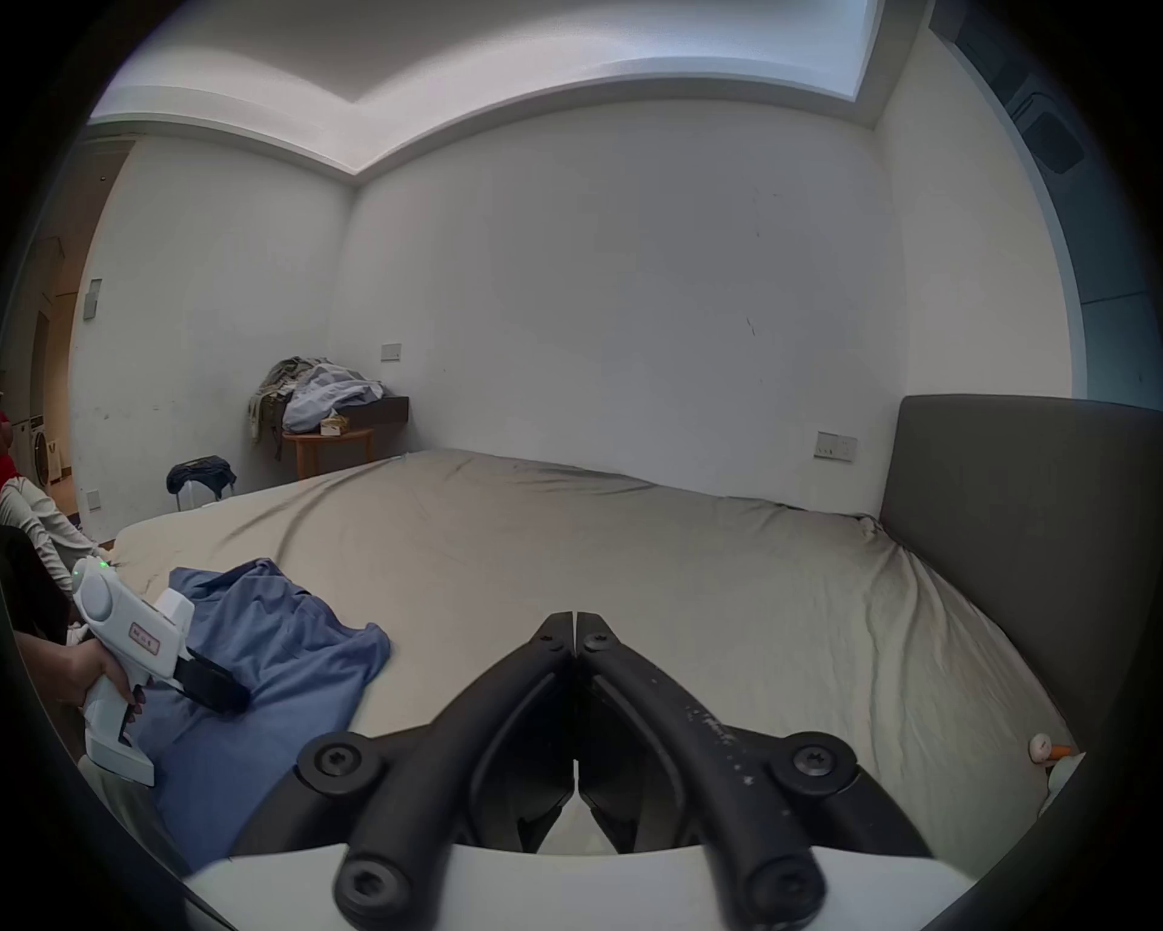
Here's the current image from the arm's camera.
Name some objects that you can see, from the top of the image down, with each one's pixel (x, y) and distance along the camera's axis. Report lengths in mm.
1. pile of clothes: [297, 393]; 1187 mm
2. tissue box: [335, 425]; 1148 mm
3. wooden stool: [306, 445]; 1119 mm
4. white wall socket: [830, 446]; 1075 mm

